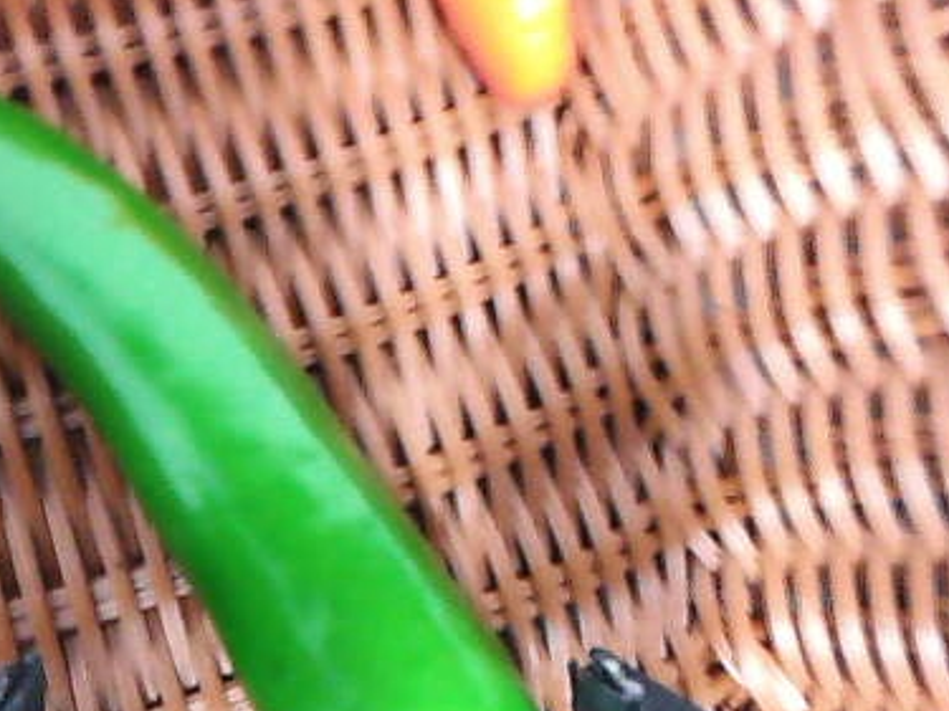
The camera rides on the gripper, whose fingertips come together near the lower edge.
Align with the basket at (803,355): left or right?
Answer:
Right.
Suppose you drive the end effector forward by 0.011 m. Would you still come up short of the basket at (803,355)? Reply YES or NO.
Answer:
YES.
In the camera's picture, would you move the gripper up or down to point at the pepper at (223,487)?
Answer:
Up.
